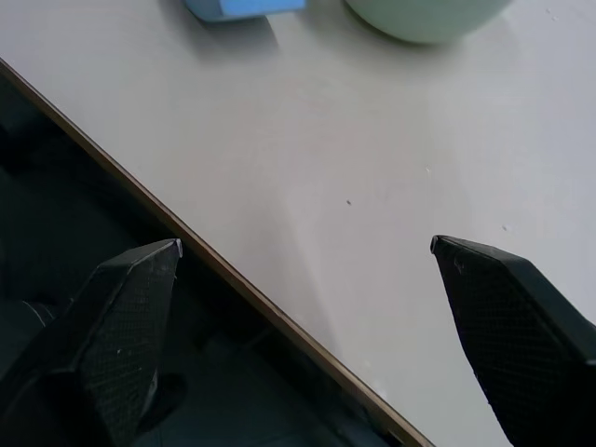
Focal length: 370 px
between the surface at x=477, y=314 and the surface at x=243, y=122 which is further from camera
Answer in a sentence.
I think the surface at x=243, y=122.

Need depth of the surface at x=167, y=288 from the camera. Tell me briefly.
Looks like 92 mm.

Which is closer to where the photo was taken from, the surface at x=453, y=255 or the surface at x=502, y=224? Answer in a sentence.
That would be the surface at x=453, y=255.

